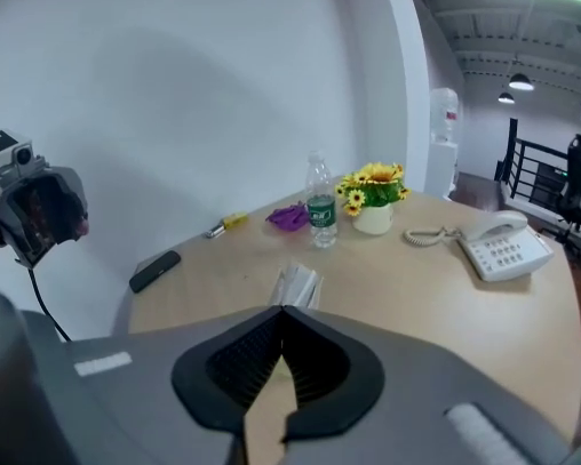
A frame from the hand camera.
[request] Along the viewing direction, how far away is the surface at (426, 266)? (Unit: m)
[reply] Roughly 0.312 metres.
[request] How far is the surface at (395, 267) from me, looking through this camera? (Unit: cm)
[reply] That's 33.0 centimetres.
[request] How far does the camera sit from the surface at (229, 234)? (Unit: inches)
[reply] About 21.8 inches.
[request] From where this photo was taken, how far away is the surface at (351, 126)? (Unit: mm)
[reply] Approximately 838 millimetres.
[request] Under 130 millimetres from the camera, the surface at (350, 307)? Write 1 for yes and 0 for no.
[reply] 0
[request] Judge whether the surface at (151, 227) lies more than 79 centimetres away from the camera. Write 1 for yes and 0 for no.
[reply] 0
